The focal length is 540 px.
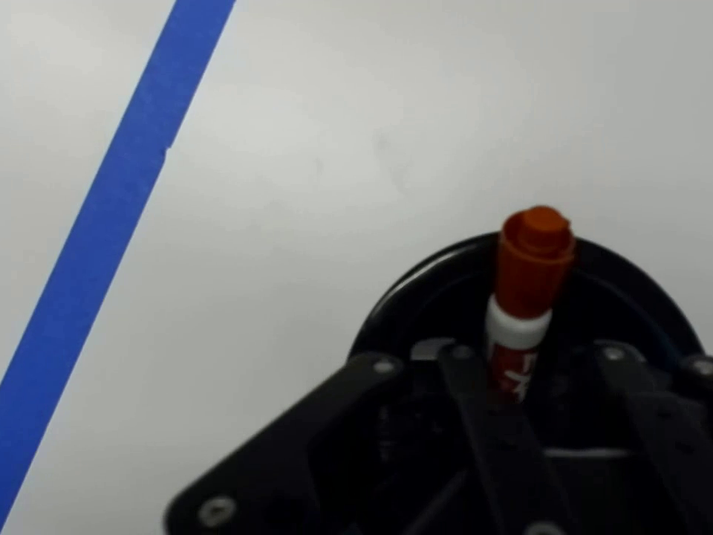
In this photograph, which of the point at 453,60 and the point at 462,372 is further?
the point at 453,60

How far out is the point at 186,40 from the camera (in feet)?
0.81

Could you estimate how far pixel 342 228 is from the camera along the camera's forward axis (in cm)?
23.6

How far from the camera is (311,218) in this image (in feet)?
0.78

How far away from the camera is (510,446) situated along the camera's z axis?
0.09 meters

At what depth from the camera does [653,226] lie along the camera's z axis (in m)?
0.23

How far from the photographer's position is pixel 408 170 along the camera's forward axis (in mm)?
238

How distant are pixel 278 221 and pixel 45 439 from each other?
127 mm

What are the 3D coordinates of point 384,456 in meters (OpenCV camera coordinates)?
(0.006, 0.042, 0.121)

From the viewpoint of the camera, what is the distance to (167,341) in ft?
0.76

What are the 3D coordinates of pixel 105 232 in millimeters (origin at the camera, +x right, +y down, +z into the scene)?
(-104, -14, 238)

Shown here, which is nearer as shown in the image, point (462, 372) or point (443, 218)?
point (462, 372)

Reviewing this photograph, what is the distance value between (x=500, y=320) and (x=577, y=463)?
0.06 m

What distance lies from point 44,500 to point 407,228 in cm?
18.1

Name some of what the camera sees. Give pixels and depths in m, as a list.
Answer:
- marker (534,275): 0.130 m

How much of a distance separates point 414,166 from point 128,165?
0.12 metres

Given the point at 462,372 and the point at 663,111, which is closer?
the point at 462,372

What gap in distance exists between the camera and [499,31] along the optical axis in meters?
0.24
